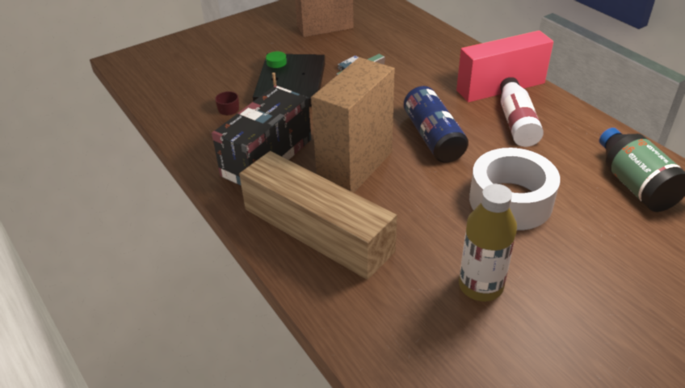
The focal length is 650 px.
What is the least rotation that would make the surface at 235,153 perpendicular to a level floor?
0°.
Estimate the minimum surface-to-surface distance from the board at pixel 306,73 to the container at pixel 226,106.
1 inch.
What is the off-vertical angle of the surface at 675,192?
0°.
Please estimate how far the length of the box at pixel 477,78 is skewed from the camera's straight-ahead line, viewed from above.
70°.
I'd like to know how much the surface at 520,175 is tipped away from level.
90°.
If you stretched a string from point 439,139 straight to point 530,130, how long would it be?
6 inches.
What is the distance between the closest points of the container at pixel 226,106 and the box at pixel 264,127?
3 inches.
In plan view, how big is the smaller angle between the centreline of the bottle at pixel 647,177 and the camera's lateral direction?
71°.
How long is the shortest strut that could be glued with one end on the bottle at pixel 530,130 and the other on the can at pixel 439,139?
3 inches.
